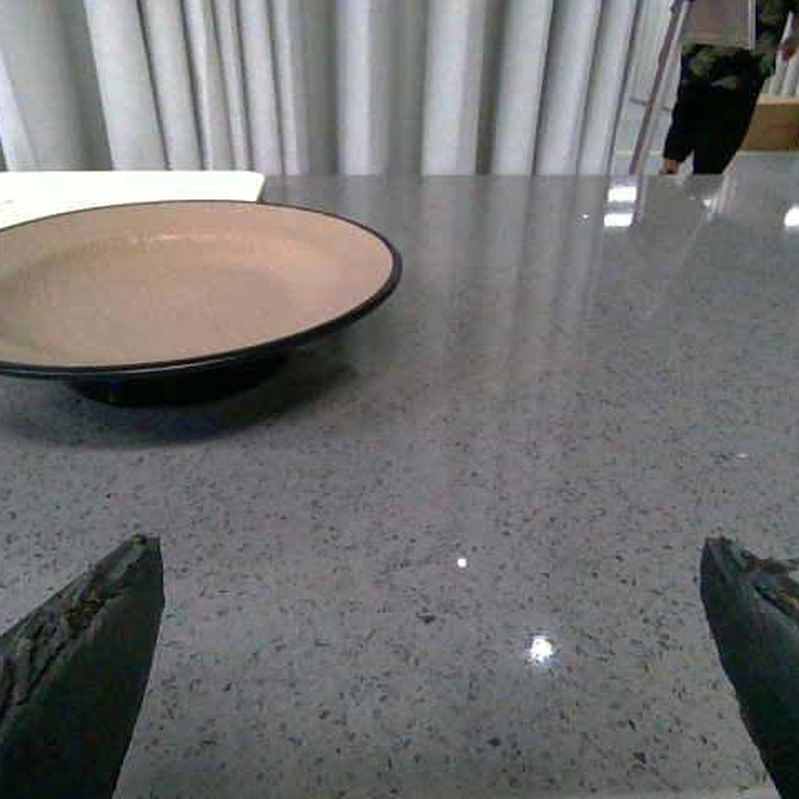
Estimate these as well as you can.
- teleop check: sideways distance from claw to the plate at pixel (142, 290)?
1) 0.131m left
2) 0.131m right
- 1) 0.131m left
- How far does the hand need to go straight ahead to be even with the plate at pixel (142, 290)?
1) 0.125m
2) 0.272m
3) 0.057m
4) 0.592m
- 2) 0.272m
